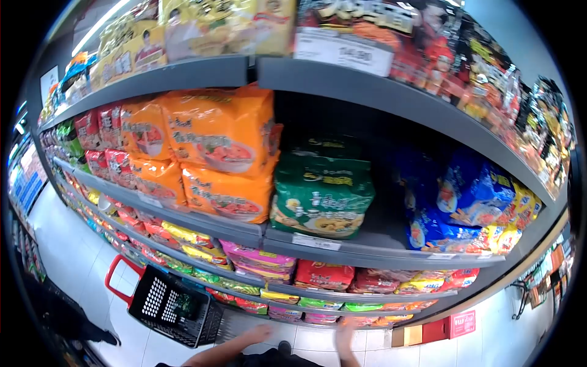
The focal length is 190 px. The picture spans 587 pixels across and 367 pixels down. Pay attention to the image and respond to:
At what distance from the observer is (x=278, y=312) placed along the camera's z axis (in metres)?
1.014

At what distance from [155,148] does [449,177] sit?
640 mm

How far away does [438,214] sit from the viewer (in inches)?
12.79

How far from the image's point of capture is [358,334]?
3.837 feet

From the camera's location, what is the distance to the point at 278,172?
14.43 inches

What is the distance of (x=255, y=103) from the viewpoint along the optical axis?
0.782 ft

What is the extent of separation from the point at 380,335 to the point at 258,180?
1758 millimetres

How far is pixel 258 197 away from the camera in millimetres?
375

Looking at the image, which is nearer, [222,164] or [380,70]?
[380,70]

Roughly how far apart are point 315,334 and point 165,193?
143.9 centimetres

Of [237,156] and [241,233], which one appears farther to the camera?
[241,233]

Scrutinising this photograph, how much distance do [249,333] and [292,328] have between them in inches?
37.99

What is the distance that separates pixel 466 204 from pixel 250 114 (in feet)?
1.377

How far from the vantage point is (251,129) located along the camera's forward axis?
0.255 meters

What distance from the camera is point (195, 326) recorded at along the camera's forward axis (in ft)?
3.460

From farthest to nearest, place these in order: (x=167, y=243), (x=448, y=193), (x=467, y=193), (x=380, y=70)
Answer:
(x=167, y=243)
(x=448, y=193)
(x=467, y=193)
(x=380, y=70)

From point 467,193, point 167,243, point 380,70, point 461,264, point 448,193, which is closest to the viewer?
point 380,70

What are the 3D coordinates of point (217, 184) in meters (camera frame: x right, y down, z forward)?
(-0.158, -0.012, 0.353)

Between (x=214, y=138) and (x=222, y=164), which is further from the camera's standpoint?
(x=222, y=164)

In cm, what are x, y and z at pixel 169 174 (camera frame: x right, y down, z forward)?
(-27.5, -3.5, 34.0)

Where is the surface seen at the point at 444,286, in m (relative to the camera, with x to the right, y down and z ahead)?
(0.682, 0.440, 0.574)

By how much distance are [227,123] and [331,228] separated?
0.920ft

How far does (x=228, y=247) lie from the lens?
44.3 cm
